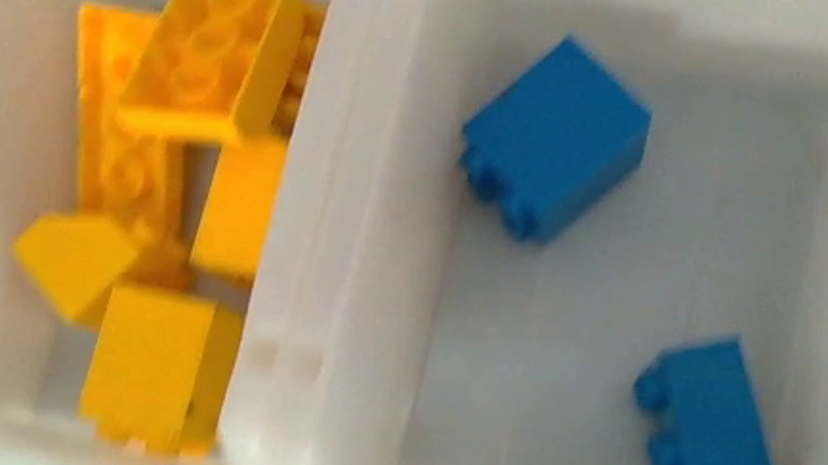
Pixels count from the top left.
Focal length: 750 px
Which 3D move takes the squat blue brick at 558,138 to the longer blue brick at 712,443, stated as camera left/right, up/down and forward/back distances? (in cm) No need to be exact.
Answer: right 3 cm, then down 8 cm, then back 2 cm
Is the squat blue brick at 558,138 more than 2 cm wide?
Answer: yep
